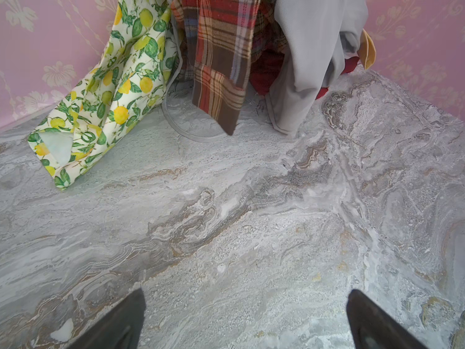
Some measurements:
Input: If the camera were level and pointing due north, would the grey cloth at column 321, row 25 be toward the west or east?
Output: east
Input: Which half of the photo should I crop off to keep the part of the grey cloth at column 321, row 25, right or left?
Output: left
